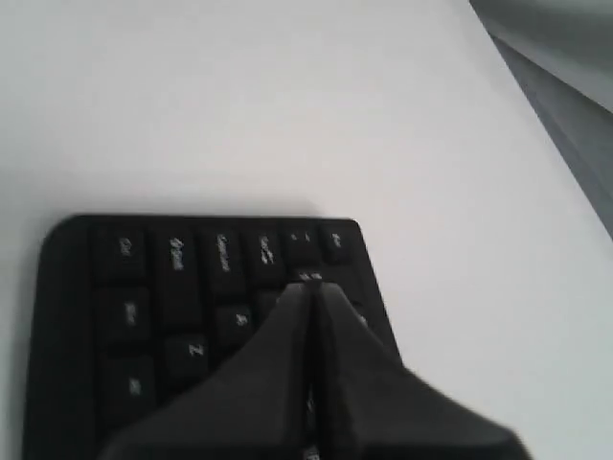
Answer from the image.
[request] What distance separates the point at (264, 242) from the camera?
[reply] Somewhere near 8.1 inches.
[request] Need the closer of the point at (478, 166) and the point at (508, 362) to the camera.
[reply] The point at (508, 362) is in front.
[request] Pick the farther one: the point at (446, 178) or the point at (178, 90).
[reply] The point at (446, 178), it's more distant.
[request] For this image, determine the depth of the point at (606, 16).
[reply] About 28.3 inches.
